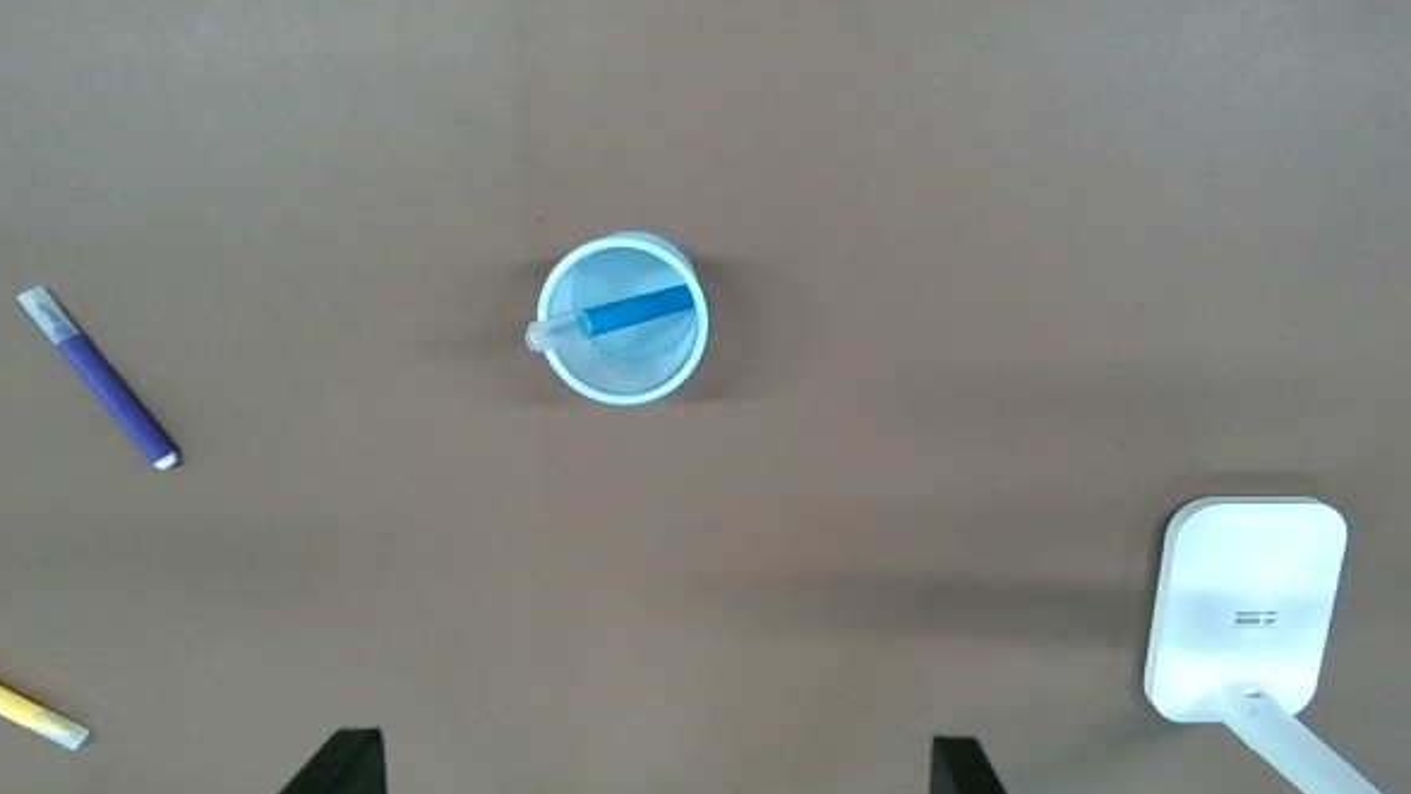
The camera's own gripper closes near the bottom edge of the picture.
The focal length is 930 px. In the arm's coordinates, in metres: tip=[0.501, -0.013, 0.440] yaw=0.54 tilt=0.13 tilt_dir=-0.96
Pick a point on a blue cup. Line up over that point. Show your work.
Blue cup: pixel (653, 387)
Going straight down, the gripper lands at: (694, 371)
Gap right in the picture ≈ -0.023 m
Gap up in the picture ≈ -0.011 m
Picture right, in the arm's axes = (cos(yaw), sin(yaw)) = (cos(0.54), sin(0.54)) = (0.858, 0.514)
Picture up, in the arm's axes = (-sin(yaw), cos(yaw)) = (-0.514, 0.858)
Move = gap right × picture right + gap up × picture up = -0.023 × (0.858, 0.514) + (-0.011) × (-0.514, 0.858) = (-0.014, -0.021) m
New position = tip + move = (0.501, -0.013) + (-0.014, -0.021) = (0.487, -0.034) m
Distance to move = √((-0.014)² + (-0.021)²) = 0.025 m
Lined up before moving (within 0.02 m)? 0.025 ≥ 0.02, so no
